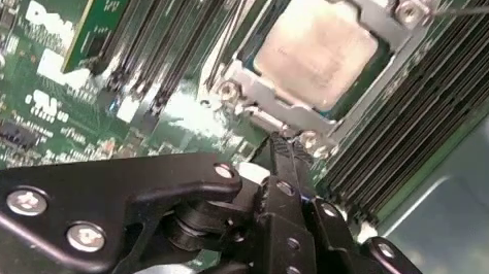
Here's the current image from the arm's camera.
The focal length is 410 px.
How far should the jaws open to grab the chip at (317,49)? Give it in inches. Tell me briefly.
1.7 inches or so.
Find the depth of the chip at (317,49). Give it in inches. Tell me briefly.
6.9 inches, roughly.
